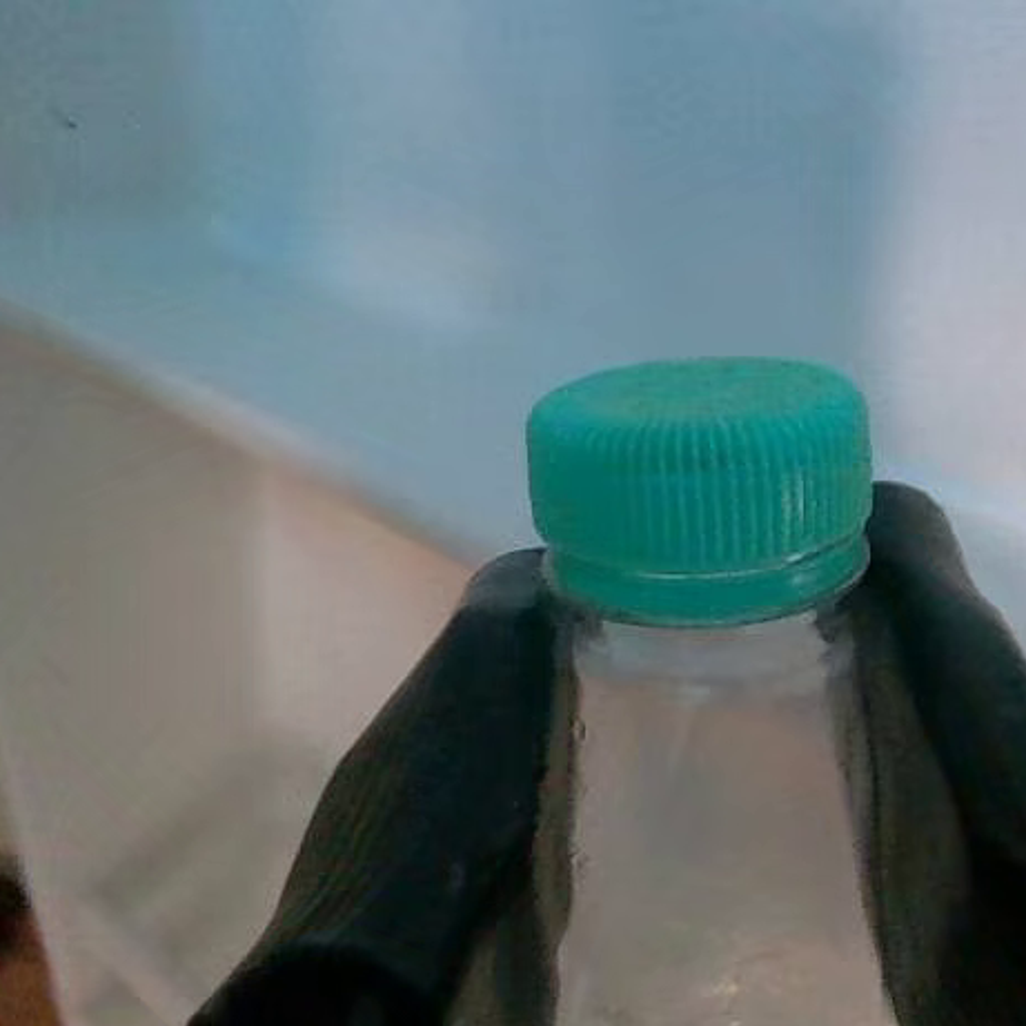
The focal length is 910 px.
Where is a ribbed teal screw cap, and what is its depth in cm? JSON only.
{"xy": [699, 488], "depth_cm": 7.0}
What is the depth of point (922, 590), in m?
0.075
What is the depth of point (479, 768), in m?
0.063
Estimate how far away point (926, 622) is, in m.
0.072
